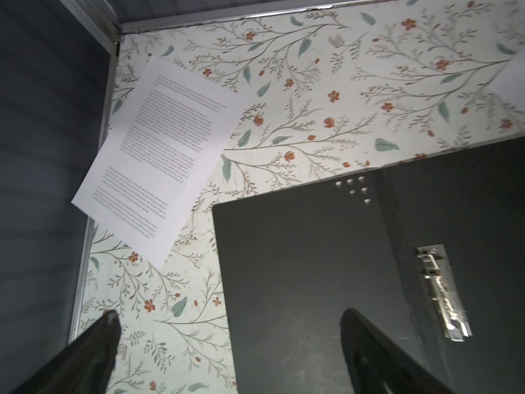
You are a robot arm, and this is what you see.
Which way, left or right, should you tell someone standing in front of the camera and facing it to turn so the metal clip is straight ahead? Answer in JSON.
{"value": "left"}
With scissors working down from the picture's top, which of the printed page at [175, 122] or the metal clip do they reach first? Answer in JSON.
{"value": "the printed page"}
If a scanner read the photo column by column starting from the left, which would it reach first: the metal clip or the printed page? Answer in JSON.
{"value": "the printed page"}
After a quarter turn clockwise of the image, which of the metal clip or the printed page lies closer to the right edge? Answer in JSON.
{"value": "the printed page"}
